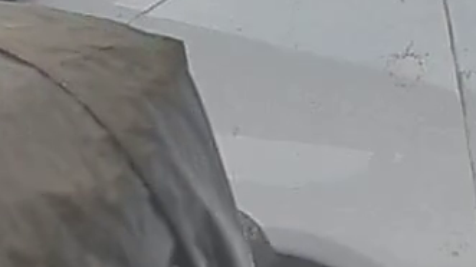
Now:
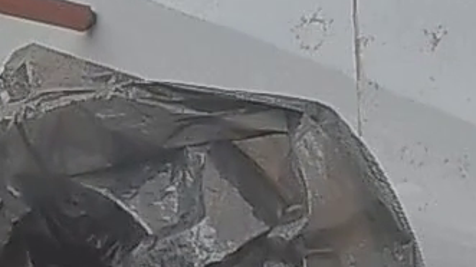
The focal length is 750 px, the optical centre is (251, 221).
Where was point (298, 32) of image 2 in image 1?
[389, 68]
